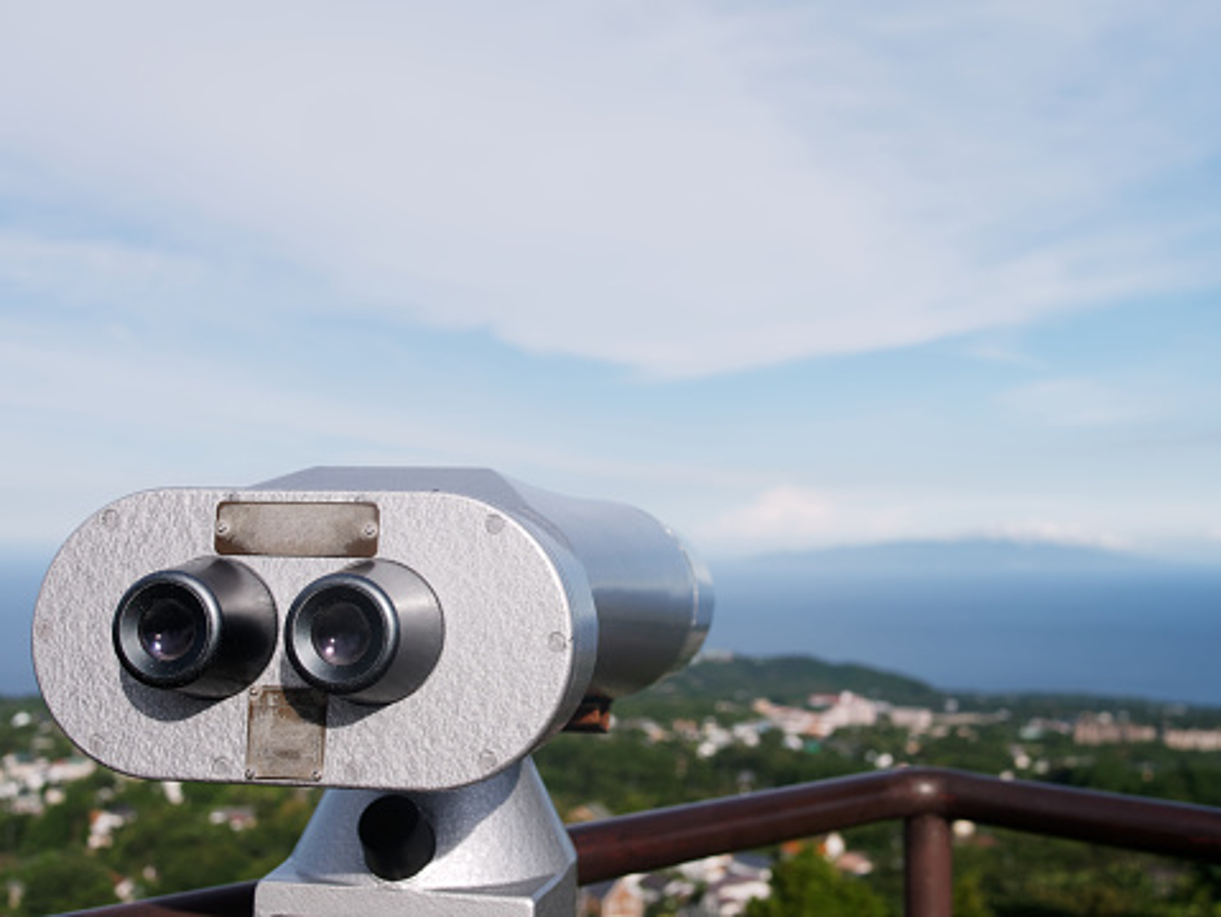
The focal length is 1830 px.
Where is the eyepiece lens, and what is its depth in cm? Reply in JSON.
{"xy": [340, 632], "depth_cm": 69.8}
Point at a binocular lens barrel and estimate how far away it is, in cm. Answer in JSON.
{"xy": [197, 627], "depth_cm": 68.5}
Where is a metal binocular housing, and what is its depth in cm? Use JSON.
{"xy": [355, 627], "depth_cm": 69.2}
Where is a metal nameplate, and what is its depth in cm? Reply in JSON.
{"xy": [296, 528], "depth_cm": 71.9}
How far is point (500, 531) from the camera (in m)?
0.700
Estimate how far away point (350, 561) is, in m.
0.703
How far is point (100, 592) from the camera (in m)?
0.720
